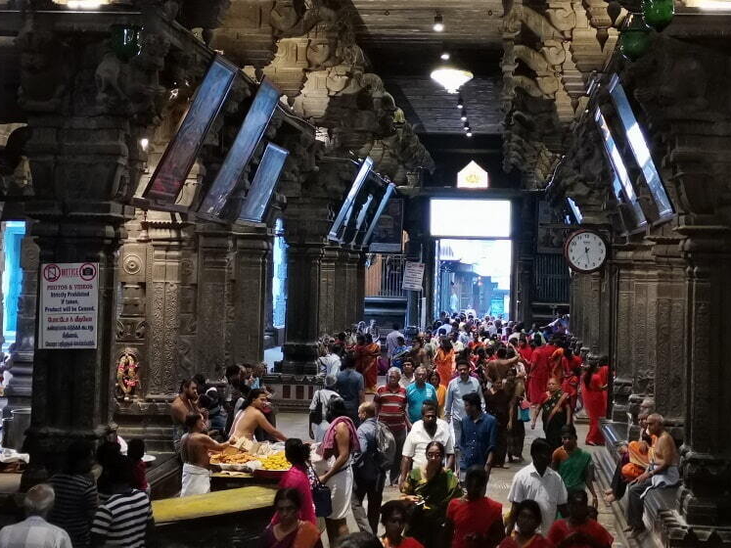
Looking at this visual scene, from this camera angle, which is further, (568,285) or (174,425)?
(568,285)

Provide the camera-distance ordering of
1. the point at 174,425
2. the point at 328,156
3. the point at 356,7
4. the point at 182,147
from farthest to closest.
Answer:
the point at 328,156 > the point at 356,7 > the point at 174,425 > the point at 182,147

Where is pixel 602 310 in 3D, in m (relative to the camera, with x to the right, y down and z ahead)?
(4.00, 0.62, 16.96)

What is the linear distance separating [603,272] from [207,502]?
10.6 m

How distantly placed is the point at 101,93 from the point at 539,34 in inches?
248

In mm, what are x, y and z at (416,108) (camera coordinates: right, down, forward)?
(1191, -3881, 23483)

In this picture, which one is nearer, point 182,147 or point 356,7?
point 182,147

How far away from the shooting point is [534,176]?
87.5ft

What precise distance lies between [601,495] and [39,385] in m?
6.14

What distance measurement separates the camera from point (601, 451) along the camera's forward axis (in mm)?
12488

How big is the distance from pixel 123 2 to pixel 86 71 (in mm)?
568

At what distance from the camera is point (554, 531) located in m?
5.29

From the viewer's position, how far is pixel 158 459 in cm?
976

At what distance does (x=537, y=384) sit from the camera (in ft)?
51.8

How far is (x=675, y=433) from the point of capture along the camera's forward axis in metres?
10.3

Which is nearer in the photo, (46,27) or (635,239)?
(46,27)

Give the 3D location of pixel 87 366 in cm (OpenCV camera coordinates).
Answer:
(-202, 67, 731)

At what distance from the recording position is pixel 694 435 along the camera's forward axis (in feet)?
23.3

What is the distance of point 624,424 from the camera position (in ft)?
42.3

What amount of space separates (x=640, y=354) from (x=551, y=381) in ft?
3.96

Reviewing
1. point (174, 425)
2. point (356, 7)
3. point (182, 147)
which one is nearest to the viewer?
point (182, 147)

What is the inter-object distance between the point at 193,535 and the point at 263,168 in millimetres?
6275

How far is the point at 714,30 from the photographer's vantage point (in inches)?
261
